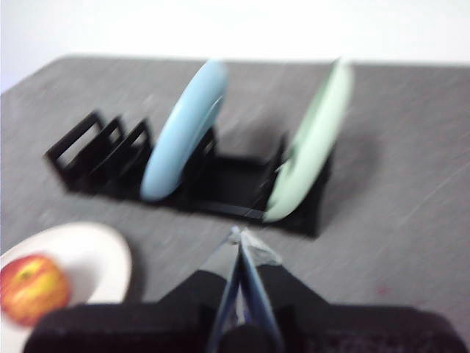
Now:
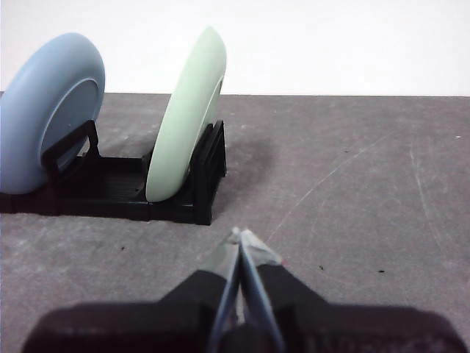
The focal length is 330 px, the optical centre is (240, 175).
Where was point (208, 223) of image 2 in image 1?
[317, 237]
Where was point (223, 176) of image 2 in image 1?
[327, 182]
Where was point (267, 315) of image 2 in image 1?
on the gripper
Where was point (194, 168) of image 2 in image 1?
[311, 196]
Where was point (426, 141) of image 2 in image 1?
out of view
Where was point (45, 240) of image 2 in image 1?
[186, 238]
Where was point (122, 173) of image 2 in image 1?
[236, 170]
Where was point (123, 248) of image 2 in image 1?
hidden
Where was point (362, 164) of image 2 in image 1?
out of view
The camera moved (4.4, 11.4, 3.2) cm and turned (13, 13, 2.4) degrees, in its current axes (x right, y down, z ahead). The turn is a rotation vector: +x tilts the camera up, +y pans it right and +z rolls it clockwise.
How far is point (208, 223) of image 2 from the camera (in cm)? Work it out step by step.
Same point in image 1: (317, 237)
Lens distortion: small
With the camera's turn undone = (317, 237) rotated by (-13, -13, -2.4) degrees = (247, 315)
Disparity in y = 315 - 223 = 92 px
Pixels from centre = 315 - 175 = 140 px
Depth = (focal length * move down - pixels from centre * move ahead) / disparity = (330 * 11.4 - 140 * 3.2) / 92 = (3762 - 448) / 92 = 3314 / 92 = 36.0 cm
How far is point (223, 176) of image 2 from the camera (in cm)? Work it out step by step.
Same point in image 1: (327, 182)
Lens distortion: small
With the camera's turn undone = (327, 182) rotated by (-13, -13, -2.4) degrees = (253, 255)
Disparity in y = 255 - 176 = 79 px
Pixels from centre = 255 - 175 = 80 px
Depth = (focal length * move down - pixels from centre * move ahead) / disparity = (330 * 11.4 - 80 * 3.2) / 79 = (3762 - 256) / 79 = 3506 / 79 = 44.4 cm
